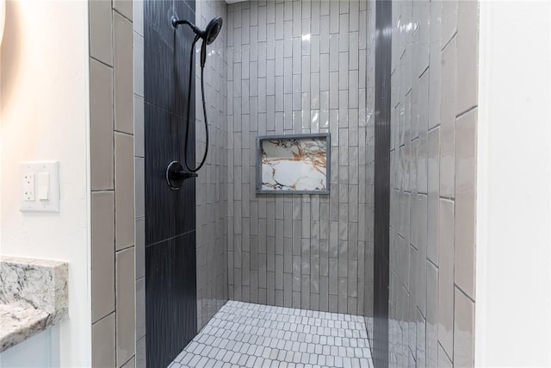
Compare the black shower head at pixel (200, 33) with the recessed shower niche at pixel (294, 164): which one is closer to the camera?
The black shower head is the nearer one.
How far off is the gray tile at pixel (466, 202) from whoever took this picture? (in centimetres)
Roughly 54.7 centimetres.
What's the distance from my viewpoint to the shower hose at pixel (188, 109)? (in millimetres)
1499 millimetres from the camera.
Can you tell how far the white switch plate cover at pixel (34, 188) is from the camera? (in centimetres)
Its depth is about 65.0 centimetres.
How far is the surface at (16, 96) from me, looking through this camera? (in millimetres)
I'd say 658 millimetres.
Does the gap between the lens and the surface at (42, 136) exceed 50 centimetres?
yes
